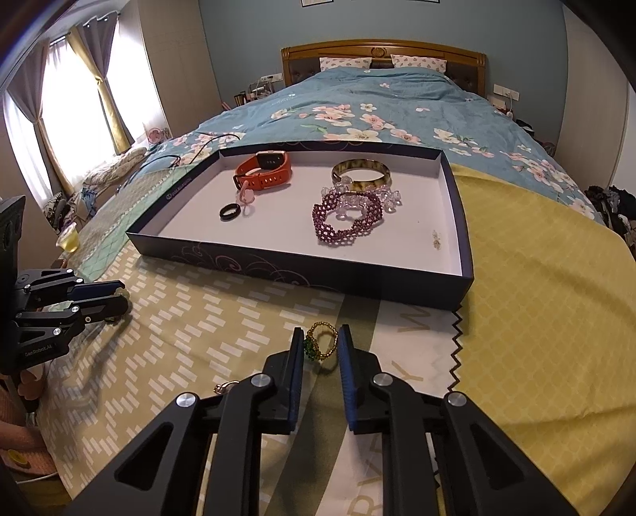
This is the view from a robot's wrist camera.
The distance between the camera and the surface at x=378, y=447 comes out to 9 centimetres.
Out of the surface at x=298, y=359 and the surface at x=464, y=403, closest to the camera is the surface at x=464, y=403.
A string stretched from the surface at x=464, y=403 to the surface at x=323, y=289 would measure 11 centimetres.
Between the surface at x=179, y=399 and the surface at x=300, y=211, the one lying at greater depth is the surface at x=300, y=211.
